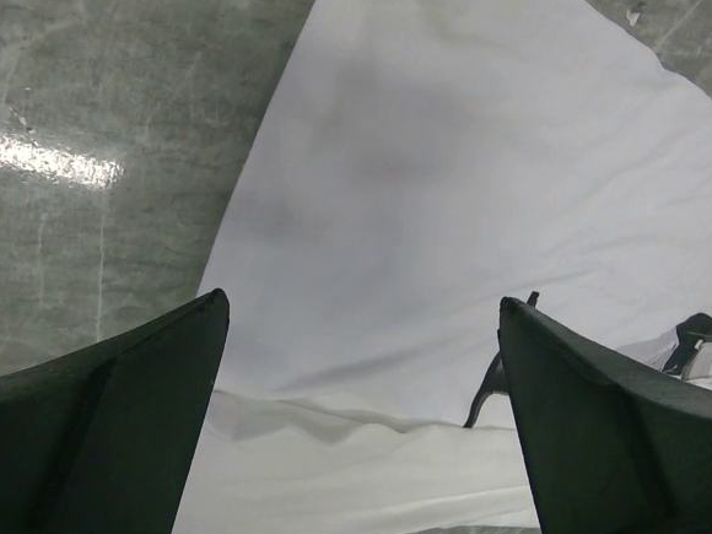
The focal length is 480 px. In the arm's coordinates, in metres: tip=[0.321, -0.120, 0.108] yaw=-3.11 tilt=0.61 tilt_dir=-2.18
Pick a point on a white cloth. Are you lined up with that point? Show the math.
White cloth: at (470, 143)
Where the gripper would land, going straight down: (293, 211)
Gap right in the image ≈ 0.094 m
Gap up in the image ≈ 0.027 m
Image right, in the arm's axes = (cos(yaw), sin(yaw)) = (cos(-3.11), sin(-3.11)) = (-1.000, -0.032)
Image up, in the arm's axes = (-sin(yaw), cos(yaw)) = (0.032, -1.000)
Move = gap right · image right + gap up · image up = 0.094 · (-1.000, -0.032) + 0.027 · (0.032, -1.000) = (-0.093, -0.030) m
New position = tip + move = (0.321, -0.120) + (-0.093, -0.030) = (0.228, -0.150) m
Length of the move = √((-0.093)² + (-0.030)²) = 0.098 m
Lined up (within 0.02 m)? 0.098 ≥ 0.02, so no
